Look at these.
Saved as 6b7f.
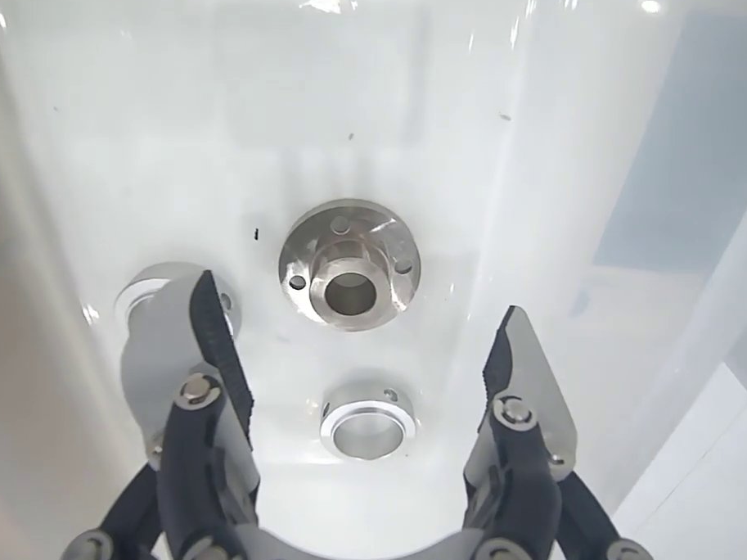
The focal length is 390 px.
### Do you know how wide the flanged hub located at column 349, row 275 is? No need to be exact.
roughly 0.05 meters

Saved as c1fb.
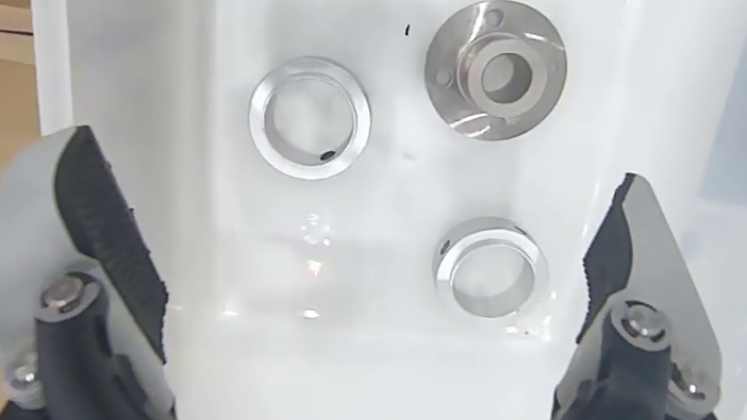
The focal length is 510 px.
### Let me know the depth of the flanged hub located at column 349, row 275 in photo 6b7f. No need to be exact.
roughly 0.14 meters

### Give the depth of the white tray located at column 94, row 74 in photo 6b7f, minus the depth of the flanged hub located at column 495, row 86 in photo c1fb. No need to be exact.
-0.07 meters

